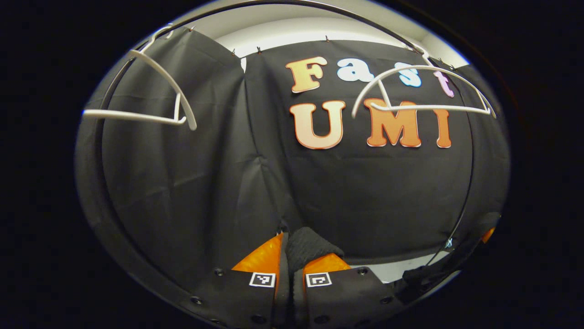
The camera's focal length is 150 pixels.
Between point (393, 188) and point (281, 271), the one closer to the camera is point (281, 271).
The distance of point (373, 73) from point (314, 81) is about 0.388 metres.
The camera depth at point (314, 81) is 0.752 metres.
